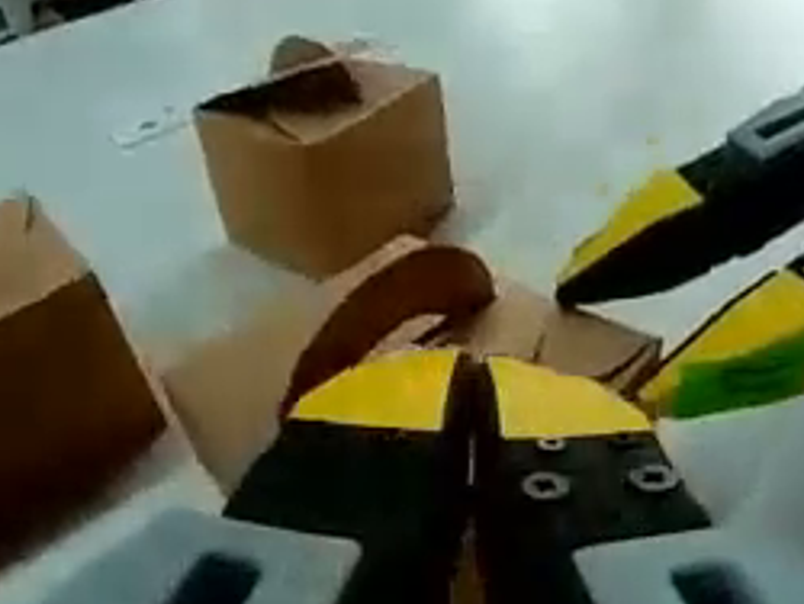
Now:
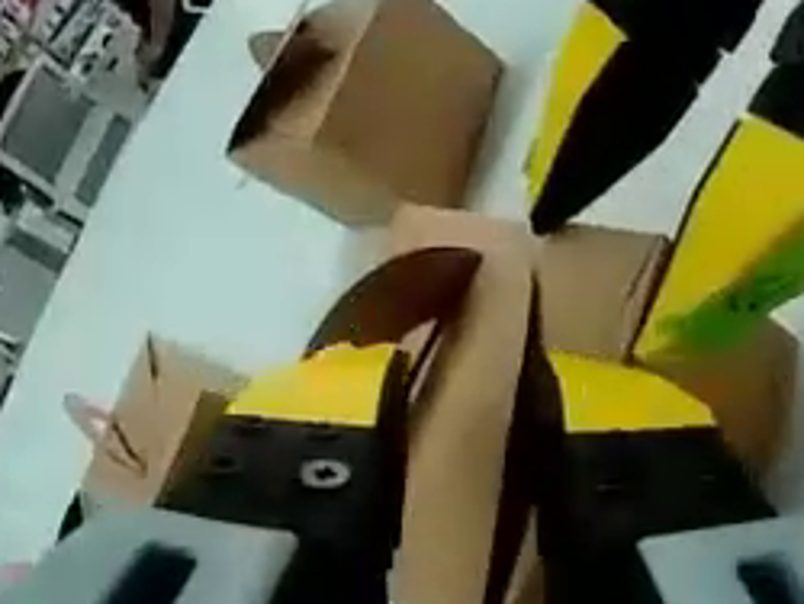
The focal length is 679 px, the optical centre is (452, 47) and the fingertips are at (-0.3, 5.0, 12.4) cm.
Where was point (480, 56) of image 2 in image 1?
[445, 175]
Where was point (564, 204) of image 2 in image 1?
[585, 292]
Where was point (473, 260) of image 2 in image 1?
[490, 296]
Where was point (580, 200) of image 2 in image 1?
[599, 296]
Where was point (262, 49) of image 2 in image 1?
[293, 53]
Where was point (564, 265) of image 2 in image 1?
[564, 330]
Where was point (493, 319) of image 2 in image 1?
[503, 345]
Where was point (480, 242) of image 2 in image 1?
[501, 288]
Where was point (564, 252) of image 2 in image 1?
[568, 323]
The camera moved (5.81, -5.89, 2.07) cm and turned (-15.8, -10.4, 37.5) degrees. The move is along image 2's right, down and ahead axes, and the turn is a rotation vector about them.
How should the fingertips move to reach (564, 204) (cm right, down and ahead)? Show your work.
Same point in image 1: (585, 292)
Lens distortion: large, but it has little effect on this depth
With the camera's turn undone = (585, 292) rotated by (15.8, 10.4, -37.5) degrees = (772, -56)
Shift in y = -56 - 204 = -260 px
Pixels from centre = -56 - 47 = -103 px
Depth = (focal length · move down - pixels from centre · move ahead) / shift = (679 · (-5.89) - (-103) · 2.07) / (-260) = (-3999.31 - (-213.21)) / (-260) = -3786.1 / (-260) = 14.6 cm
Right of the camera ≈ 2.5 cm
Down from the camera ≈ 3.5 cm
Offset = (right, down, depth) - fingertips = (2.5, 3.5, 14.6) - (-0.3, 5.0, 12.4) = (2.8, -1.5, 2.2) cm
Is that point where the fingertips would close? no
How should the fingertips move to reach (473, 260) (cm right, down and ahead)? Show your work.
Same point in image 1: (490, 296)
Lens distortion: small
With the camera's turn undone = (490, 296) rotated by (15.8, 10.4, -37.5) degrees = (689, 5)
Shift in y = 5 - 260 = -255 px
Pixels from centre = 5 - 47 = -42 px
Depth = (focal length · move down - pixels from centre · move ahead) / shift = (679 · (-5.89) - (-42) · 2.07) / (-255) = (-3999.31 - (-86.94)) / (-255) = -3912.37 / (-255) = 15.3 cm
Right of the camera ≈ 0.5 cm
Down from the camera ≈ 5.0 cm
Offset = (right, down, depth) - fingertips = (0.5, 5.0, 15.3) - (-0.3, 5.0, 12.4) = (0.8, 0.0, 2.9) cm
Is that point where the fingertips would close? no
